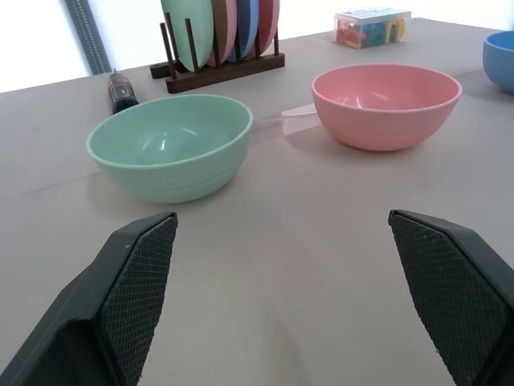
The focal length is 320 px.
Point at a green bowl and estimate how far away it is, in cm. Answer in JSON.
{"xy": [170, 145], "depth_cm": 33.5}
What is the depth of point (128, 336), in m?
0.066
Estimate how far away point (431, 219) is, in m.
0.086
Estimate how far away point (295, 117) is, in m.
0.391
